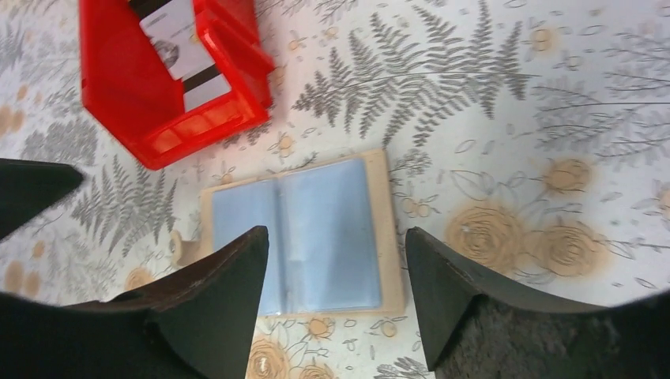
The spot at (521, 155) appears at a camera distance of 7.6 inches.
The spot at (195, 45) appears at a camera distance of 11.7 inches.
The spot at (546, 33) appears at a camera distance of 7.7 inches.
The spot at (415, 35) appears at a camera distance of 9.0 inches.
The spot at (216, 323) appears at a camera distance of 3.5 inches.
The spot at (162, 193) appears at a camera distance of 12.2 inches.
